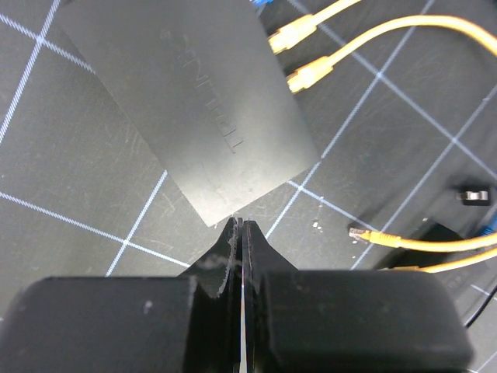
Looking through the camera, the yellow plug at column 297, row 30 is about 0.197 m away.
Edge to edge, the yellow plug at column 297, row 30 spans 0.013 m.
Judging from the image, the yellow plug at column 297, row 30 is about 0.034 m long.
